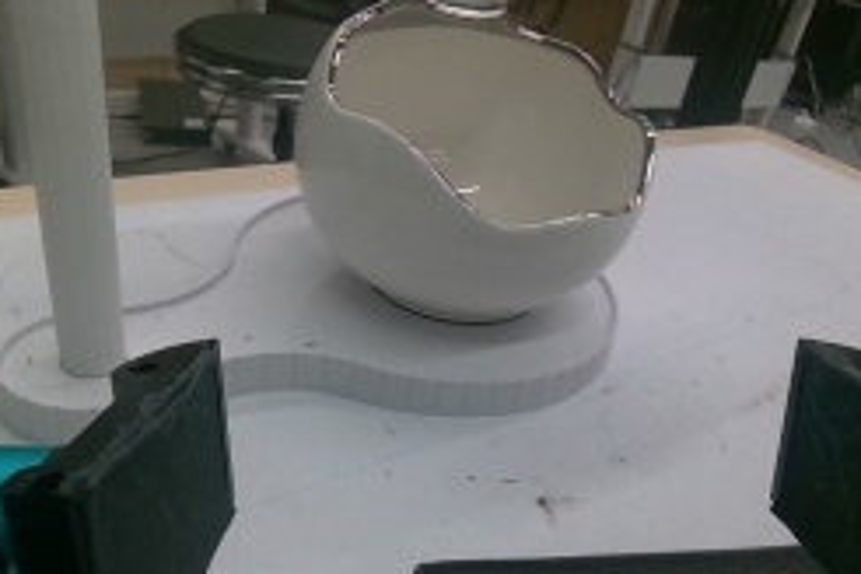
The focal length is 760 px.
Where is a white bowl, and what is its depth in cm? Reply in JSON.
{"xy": [477, 159], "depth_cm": 34.6}
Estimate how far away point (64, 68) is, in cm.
18.9
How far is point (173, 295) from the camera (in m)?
0.28
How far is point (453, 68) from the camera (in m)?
0.32
